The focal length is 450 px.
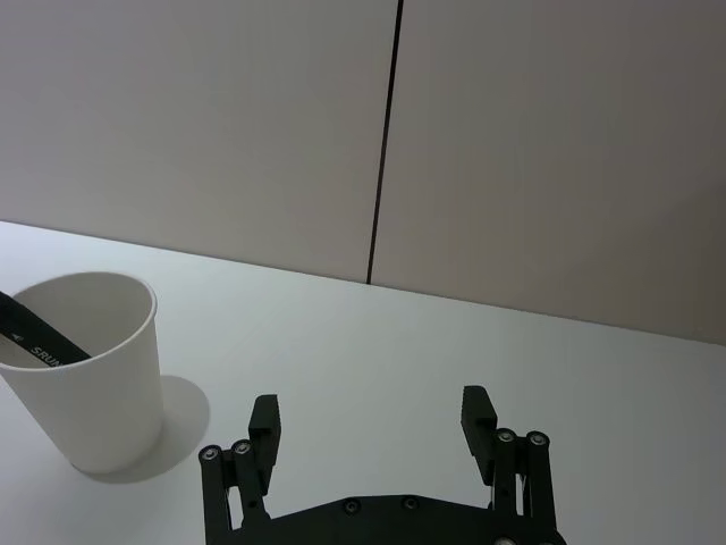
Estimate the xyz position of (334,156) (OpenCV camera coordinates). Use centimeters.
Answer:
(-2.4, -11.0, 42.0)

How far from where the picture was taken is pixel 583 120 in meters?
0.360

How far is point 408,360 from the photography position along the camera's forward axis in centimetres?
40.8

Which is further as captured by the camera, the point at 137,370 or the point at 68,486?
the point at 68,486

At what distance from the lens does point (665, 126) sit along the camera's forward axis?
35.0cm

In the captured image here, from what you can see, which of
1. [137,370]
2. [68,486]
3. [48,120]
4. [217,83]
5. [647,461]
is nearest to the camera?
[137,370]

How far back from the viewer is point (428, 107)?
379 millimetres

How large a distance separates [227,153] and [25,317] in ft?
0.801

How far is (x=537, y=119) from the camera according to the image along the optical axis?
36.7 centimetres

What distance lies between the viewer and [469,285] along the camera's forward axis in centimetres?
47.1

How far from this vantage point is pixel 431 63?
359mm

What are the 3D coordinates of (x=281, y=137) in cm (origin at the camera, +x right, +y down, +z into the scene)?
(-7.4, -12.7, 42.0)

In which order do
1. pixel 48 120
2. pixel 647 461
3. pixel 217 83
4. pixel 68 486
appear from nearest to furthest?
pixel 68 486, pixel 647 461, pixel 217 83, pixel 48 120

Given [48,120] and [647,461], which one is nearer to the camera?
[647,461]

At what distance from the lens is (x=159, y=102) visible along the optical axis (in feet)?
1.385

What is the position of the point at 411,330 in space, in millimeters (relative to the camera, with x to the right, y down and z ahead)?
(50, 57, 440)

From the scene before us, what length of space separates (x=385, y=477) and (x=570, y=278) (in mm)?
269

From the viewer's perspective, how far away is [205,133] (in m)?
0.431

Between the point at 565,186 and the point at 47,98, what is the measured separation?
19.86 inches

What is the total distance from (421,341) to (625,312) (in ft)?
0.704

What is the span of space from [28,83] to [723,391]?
72.0cm

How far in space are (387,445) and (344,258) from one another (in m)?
0.210
